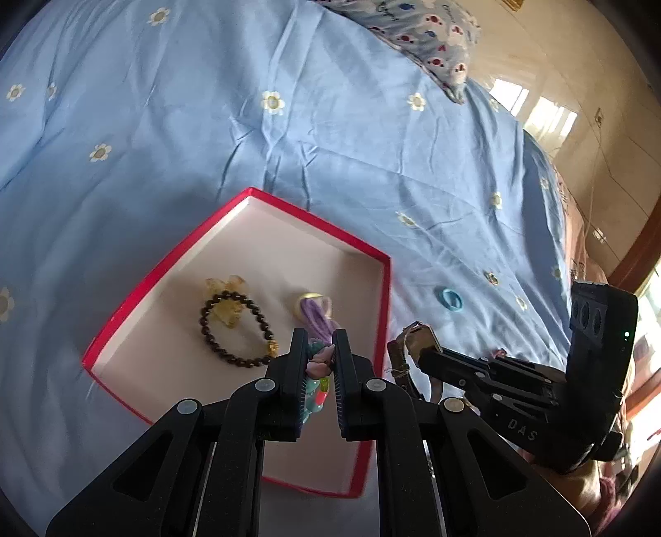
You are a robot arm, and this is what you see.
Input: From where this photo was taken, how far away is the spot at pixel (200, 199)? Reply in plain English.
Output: The spot at pixel (200, 199) sits about 328 millimeters away.
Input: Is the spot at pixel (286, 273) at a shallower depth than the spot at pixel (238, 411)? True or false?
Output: false
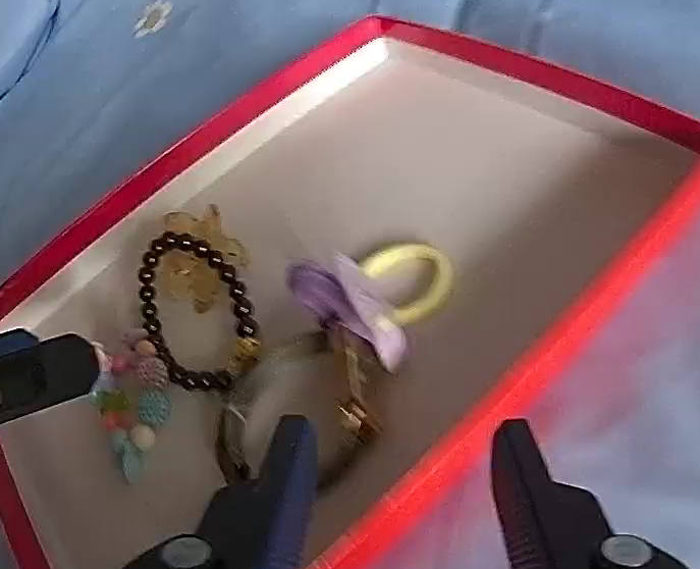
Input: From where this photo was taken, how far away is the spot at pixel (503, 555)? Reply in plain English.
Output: The spot at pixel (503, 555) sits about 158 millimeters away.
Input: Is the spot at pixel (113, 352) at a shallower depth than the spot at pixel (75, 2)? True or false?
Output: true
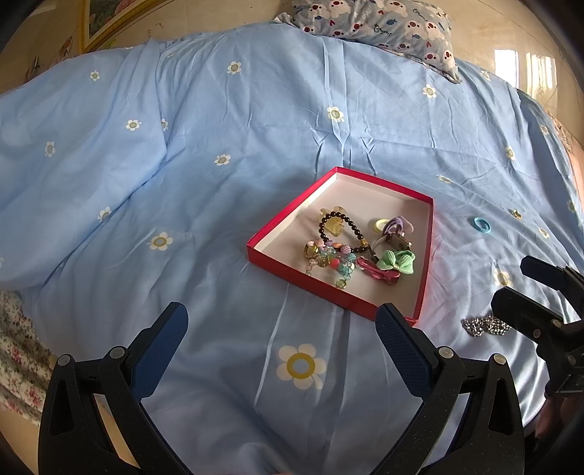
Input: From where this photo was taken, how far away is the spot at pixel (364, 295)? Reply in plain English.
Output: The spot at pixel (364, 295) sits about 240 millimeters away.
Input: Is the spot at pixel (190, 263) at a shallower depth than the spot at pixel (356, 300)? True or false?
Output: false
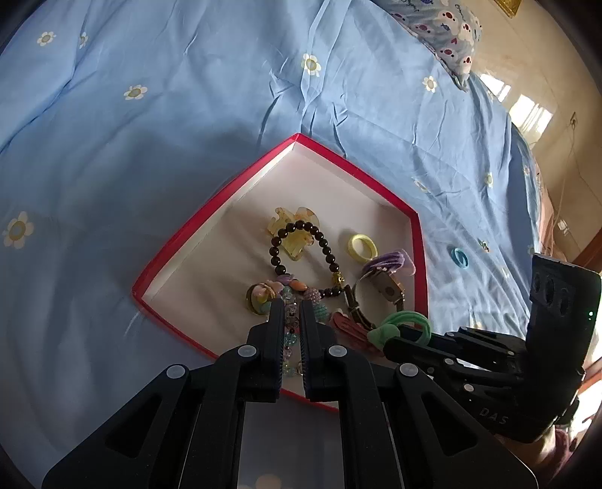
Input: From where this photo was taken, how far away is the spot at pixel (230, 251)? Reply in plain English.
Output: The spot at pixel (230, 251) sits about 175 millimeters away.
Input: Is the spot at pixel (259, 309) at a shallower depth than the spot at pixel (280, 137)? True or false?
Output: true
